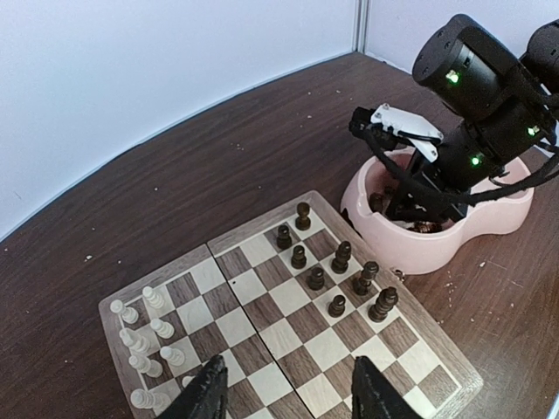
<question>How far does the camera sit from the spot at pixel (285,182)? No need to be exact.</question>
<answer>16in</answer>
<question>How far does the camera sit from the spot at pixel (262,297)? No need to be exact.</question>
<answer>11in</answer>
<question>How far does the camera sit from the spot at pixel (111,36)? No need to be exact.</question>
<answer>14in</answer>
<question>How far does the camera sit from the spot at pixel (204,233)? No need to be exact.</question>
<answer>14in</answer>
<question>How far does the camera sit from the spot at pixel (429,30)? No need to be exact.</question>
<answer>22in</answer>
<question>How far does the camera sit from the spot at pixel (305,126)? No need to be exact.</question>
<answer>19in</answer>
